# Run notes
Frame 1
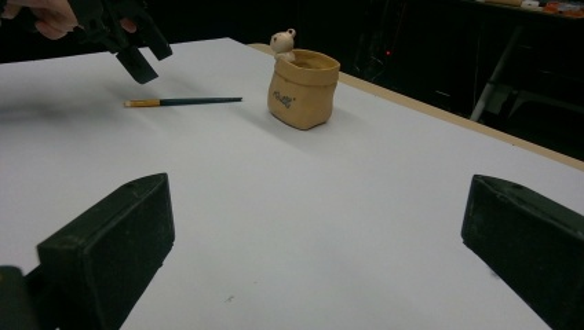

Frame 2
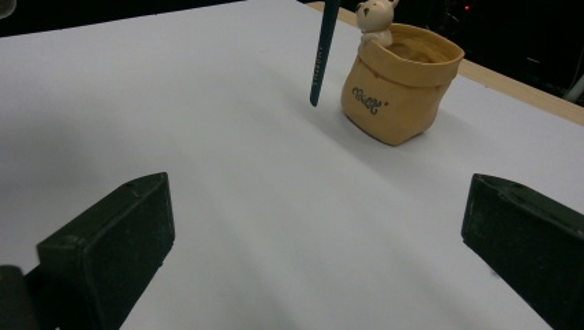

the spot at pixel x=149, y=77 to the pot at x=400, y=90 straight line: 25.8 cm
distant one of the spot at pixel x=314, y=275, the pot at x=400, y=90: the pot at x=400, y=90
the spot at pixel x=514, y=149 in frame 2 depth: 26.3 cm
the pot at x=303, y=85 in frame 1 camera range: 33.5 cm
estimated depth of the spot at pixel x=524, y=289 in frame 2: 6.7 cm
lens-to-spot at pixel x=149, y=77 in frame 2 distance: 32.3 cm
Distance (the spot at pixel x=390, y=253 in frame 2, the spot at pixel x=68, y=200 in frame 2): 21.6 cm
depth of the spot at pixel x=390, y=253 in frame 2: 18.4 cm
